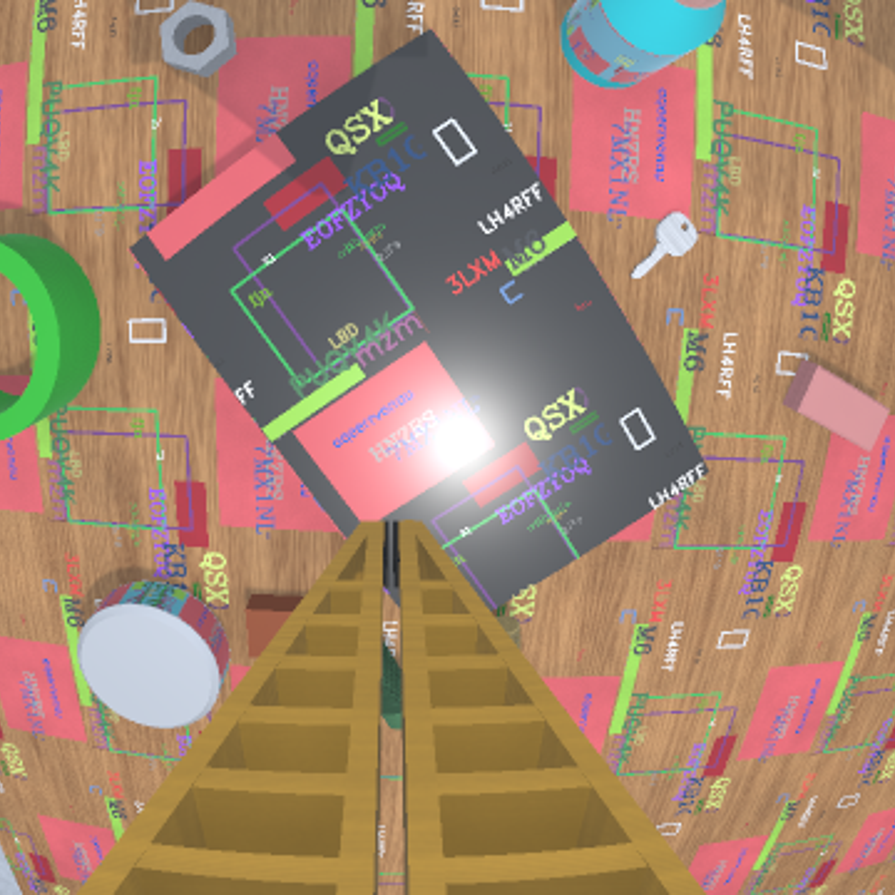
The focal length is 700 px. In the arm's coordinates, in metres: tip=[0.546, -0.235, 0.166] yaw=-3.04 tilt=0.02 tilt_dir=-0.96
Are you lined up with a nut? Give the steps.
Nut: pixel (185, 26)
Going straight down, the gripper lands at: (395, 361)
Gap right in the picture ≈ -0.098 m
Gap up in the picture ≈ 0.165 m
Picture right, in the arm's axes = (cos(yaw), sin(yaw)) = (cos(-3.04), sin(-3.04)) = (-0.995, -0.101)
Picture up, in the arm's axes = (-sin(yaw), cos(yaw)) = (0.101, -0.995)
Move = gap right * picture right + gap up * picture up = -0.098 * (-0.995, -0.101) + 0.165 * (0.101, -0.995) = (0.114, -0.154) m
New position = tip + move = (0.546, -0.235) + (0.114, -0.154) = (0.660, -0.389) m
Distance to move = sqrt(0.114^2 + (-0.154)^2) = 0.192 m
Lined up (within 0.02 m)? 0.192 >= 0.02, so no
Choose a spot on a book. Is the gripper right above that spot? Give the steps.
Book: pixel (423, 329)
Going straight down, the gripper lands at: (395, 361)
Gap right in the picture ≈ 0.013 m
Gap up in the picture ≈ 0.015 m
Picture right, in the arm's axes = (cos(yaw), sin(yaw)) = (cos(-3.04), sin(-3.04)) = (-0.995, -0.101)
Picture up, in the arm's axes = (-sin(yaw), cos(yaw)) = (0.101, -0.995)
Move = gap right * picture right + gap up * picture up = 0.013 * (-0.995, -0.101) + 0.015 * (0.101, -0.995) = (-0.011, -0.016) m
New position = tip + move = (0.546, -0.235) + (-0.011, -0.016) = (0.535, -0.251) m
Distance to move = sqrt((-0.011)^2 + (-0.016)^2) = 0.019 m
Lined up (within 0.02 m)? 0.019 < 0.02, so yes
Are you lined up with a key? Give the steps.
Key: pixel (667, 242)
Going straight down, the gripper lands at: (395, 361)
Gap right in the picture ≈ 0.135 m
Gap up in the picture ≈ 0.058 m
Picture right, in the arm's axes = (cos(yaw), sin(yaw)) = (cos(-3.04), sin(-3.04)) = (-0.995, -0.101)
Picture up, in the arm's axes = (-sin(yaw), cos(yaw)) = (0.101, -0.995)
Move = gap right * picture right + gap up * picture up = 0.135 * (-0.995, -0.101) + 0.058 * (0.101, -0.995) = (-0.128, -0.071) m
New position = tip + move = (0.546, -0.235) + (-0.128, -0.071) = (0.418, -0.306) m
Distance to move = sqrt((-0.128)^2 + (-0.071)^2) = 0.146 m
Lined up (within 0.02 m)? 0.146 >= 0.02, so no
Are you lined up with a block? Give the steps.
Block: pixel (836, 406)
Going straight down, the gripper lands at: (395, 361)
Gap right in the picture ≈ 0.236 m
Gap up in the picture ≈ -0.020 m
Picture right, in the arm's axes = (cos(yaw), sin(yaw)) = (cos(-3.04), sin(-3.04)) = (-0.995, -0.101)
Picture up, in the arm's axes = (-sin(yaw), cos(yaw)) = (0.101, -0.995)
Move = gap right * picture right + gap up * picture up = 0.236 * (-0.995, -0.101) + (-0.020) * (0.101, -0.995) = (-0.237, -0.004) m
New position = tip + move = (0.546, -0.235) + (-0.237, -0.004) = (0.309, -0.239) m
Distance to move = sqrt((-0.237)^2 + (-0.004)^2) = 0.237 m
Lined up (within 0.02 m)? 0.237 >= 0.02, so no
